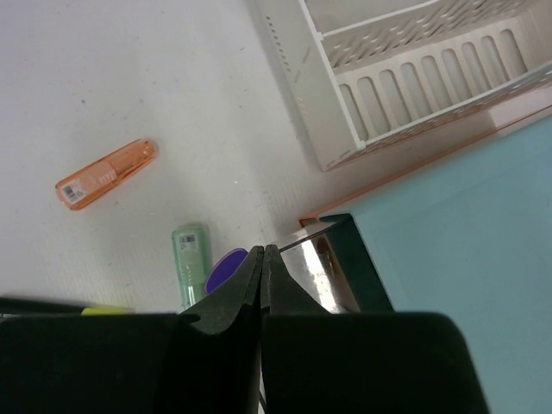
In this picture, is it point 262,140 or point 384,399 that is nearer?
point 384,399

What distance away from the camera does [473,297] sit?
0.172 meters

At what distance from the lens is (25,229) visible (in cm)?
28.1

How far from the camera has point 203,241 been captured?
29.2 cm

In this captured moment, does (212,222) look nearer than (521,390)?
No

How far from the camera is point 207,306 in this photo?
8.3 cm

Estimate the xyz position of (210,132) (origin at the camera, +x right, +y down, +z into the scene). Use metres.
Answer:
(-0.060, -0.069, 0.306)

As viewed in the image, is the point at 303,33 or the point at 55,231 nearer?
the point at 303,33

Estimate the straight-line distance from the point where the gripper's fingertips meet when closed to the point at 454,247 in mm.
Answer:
97

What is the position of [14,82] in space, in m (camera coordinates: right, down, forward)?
(-0.224, -0.108, 0.287)

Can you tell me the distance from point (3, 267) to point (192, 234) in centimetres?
15.7

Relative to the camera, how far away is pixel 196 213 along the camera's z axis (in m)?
0.300

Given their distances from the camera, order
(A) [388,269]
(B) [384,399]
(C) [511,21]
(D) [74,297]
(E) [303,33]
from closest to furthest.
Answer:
(B) [384,399] → (A) [388,269] → (E) [303,33] → (D) [74,297] → (C) [511,21]

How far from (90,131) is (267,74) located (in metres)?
0.165

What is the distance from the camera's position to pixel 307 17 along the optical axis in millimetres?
230

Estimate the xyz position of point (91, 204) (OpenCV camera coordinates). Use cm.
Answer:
(-15.8, -0.4, 28.9)

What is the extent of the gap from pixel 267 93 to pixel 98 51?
0.502 ft

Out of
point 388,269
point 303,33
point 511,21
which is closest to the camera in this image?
point 388,269

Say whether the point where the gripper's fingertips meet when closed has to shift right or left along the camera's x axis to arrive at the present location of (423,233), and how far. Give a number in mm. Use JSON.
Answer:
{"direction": "right", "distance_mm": 78}

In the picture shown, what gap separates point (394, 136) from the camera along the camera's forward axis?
257 millimetres

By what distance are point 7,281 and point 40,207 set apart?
0.214 feet

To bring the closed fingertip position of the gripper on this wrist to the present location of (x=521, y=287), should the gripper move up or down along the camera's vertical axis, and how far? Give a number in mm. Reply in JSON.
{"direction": "down", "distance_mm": 22}

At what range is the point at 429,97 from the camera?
32.9cm

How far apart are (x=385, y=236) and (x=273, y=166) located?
0.164 m

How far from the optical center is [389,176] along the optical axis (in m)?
0.324

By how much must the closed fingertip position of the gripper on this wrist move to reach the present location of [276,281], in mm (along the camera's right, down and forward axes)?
(5, 2, -48)

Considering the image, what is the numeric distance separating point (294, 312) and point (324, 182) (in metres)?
0.246
